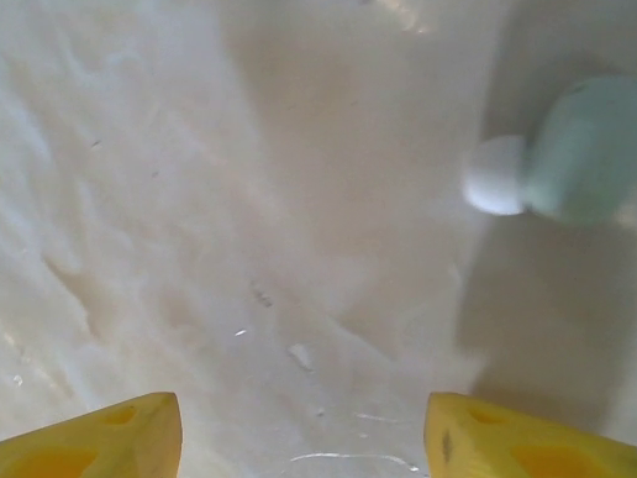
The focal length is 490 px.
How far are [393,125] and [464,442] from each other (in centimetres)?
5.3

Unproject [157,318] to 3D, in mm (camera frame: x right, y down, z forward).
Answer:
(-39, 19, 118)

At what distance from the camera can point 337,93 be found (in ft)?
0.28

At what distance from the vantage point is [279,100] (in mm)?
91

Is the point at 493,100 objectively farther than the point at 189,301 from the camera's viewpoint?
No

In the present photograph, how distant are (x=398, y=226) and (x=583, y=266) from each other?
1.24 inches

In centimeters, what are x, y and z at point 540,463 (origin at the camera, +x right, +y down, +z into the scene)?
(3.3, 3.3, 7.3)

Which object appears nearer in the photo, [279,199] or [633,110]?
[633,110]

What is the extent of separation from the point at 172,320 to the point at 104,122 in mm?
48

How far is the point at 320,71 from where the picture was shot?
87 millimetres

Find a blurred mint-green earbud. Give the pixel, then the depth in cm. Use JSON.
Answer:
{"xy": [583, 148], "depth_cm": 6.5}

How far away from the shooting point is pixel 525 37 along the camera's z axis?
0.07 m

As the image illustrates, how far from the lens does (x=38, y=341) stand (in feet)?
0.44

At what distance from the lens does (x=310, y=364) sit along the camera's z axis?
0.350ft

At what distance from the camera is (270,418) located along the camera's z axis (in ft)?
0.38

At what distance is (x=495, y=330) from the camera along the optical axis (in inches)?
3.59
